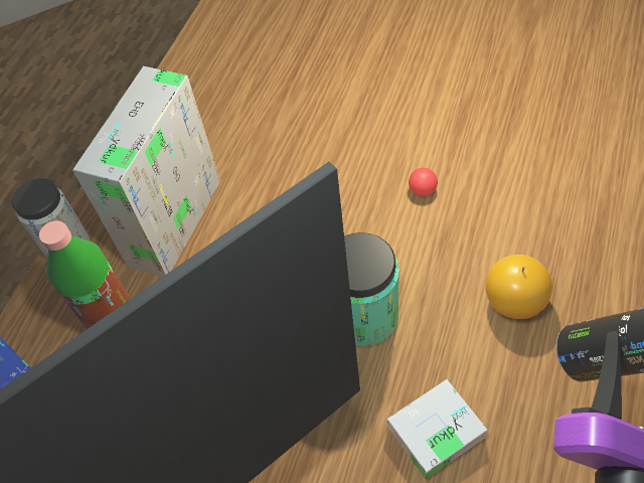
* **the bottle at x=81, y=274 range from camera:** 33 inches
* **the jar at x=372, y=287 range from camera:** 32 inches
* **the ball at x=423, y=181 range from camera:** 40 inches
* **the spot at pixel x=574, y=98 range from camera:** 44 inches
